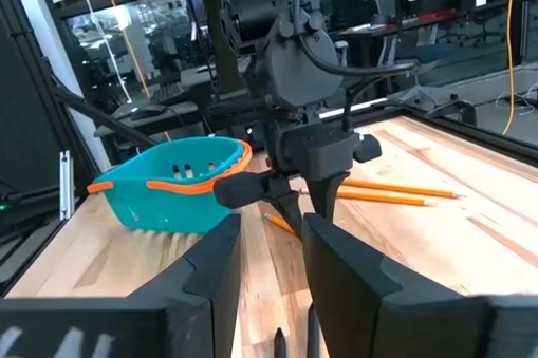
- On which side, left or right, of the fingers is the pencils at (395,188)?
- Right.
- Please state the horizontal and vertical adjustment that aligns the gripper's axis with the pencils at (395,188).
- Right 208 mm; down 140 mm.
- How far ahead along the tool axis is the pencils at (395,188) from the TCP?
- 349 mm.
